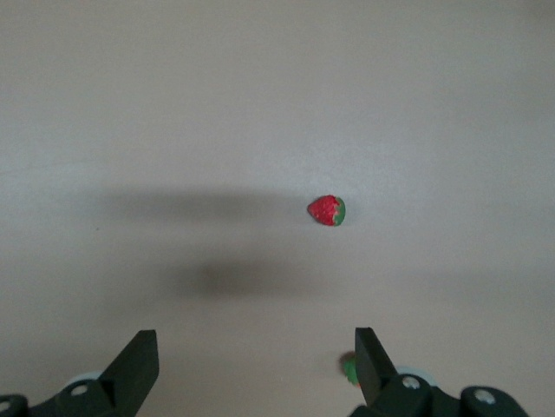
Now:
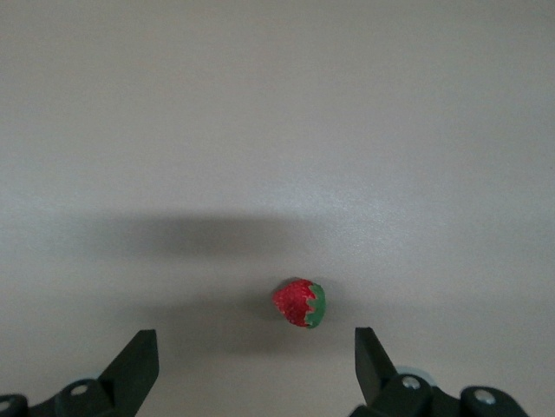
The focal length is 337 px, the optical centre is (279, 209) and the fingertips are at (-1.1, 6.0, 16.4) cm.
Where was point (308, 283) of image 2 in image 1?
[335, 197]
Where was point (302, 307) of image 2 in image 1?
[331, 211]
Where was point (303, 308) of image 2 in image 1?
[331, 212]
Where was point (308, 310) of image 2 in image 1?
[335, 213]
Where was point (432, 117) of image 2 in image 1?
[424, 83]
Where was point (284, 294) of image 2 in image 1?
[318, 204]
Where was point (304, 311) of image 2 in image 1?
[332, 214]
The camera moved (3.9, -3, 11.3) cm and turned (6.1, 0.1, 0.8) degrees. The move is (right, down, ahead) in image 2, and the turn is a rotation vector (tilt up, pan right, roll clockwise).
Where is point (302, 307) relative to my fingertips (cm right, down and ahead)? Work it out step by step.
Match in image 1: (331, 211)
Lens distortion: small
Corrected for the turn = (331, 211) rotated by (-6.1, -0.1, -0.8) degrees = (331, 246)
Parallax in y = 246 - 307 = -61 px
Pixels from centre = 246 - 209 = 37 px
Depth = (focal length * move down - pixels from centre * move ahead) / parallax = (337 * (-3) - 37 * 11.3) / (-61) = (-1011 - 418.1) / (-61) = -1429.1 / (-61) = 23.4 cm
Right of the camera = (x - centre x) * depth / focal length = (302 - 279) * 23.4 / 337 = 1.6 cm
Down from the camera = (y - centre y) * depth / focal length = (307 - 209) * 23.4 / 337 = 6.8 cm
From the fingertips = (right, down, depth) - fingertips = (1.6, 6.8, 23.4) - (-1.1, 6.0, 16.4) = (2.7, 0.8, 7.0) cm
Between the fingers? no
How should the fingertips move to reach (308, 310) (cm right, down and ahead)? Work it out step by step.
Match in image 1: (335, 213)
Lens distortion: small
Corrected for the turn = (335, 213) rotated by (-6.1, -0.1, -0.8) degrees = (335, 248)
Parallax in y = 248 - 310 = -62 px
Pixels from centre = 248 - 209 = 39 px
Depth = (focal length * move down - pixels from centre * move ahead) / parallax = (337 * (-3) - 39 * 11.3) / (-62) = (-1011 - 440.7) / (-62) = -1451.7 / (-62) = 23.4 cm
Right of the camera = (x - centre x) * depth / focal length = (308 - 279) * 23.4 / 337 = 2.0 cm
Down from the camera = (y - centre y) * depth / focal length = (310 - 209) * 23.4 / 337 = 7.0 cm
From the fingertips = (right, down, depth) - fingertips = (2.0, 7.0, 23.4) - (-1.1, 6.0, 16.4) = (3.1, 1.0, 7.0) cm
Between the fingers? no
